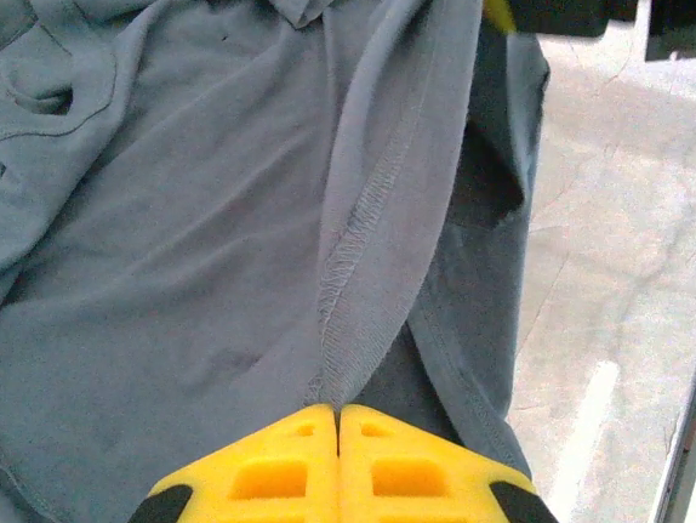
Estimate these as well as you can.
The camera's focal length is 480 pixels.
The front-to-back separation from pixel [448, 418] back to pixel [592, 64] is 5 inches.
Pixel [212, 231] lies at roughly 12 inches from the camera.
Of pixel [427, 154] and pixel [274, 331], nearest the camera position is pixel [427, 154].
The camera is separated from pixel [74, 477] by 10 inches.
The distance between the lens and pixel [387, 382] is 11 inches.
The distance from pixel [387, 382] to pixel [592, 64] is 12 inches.
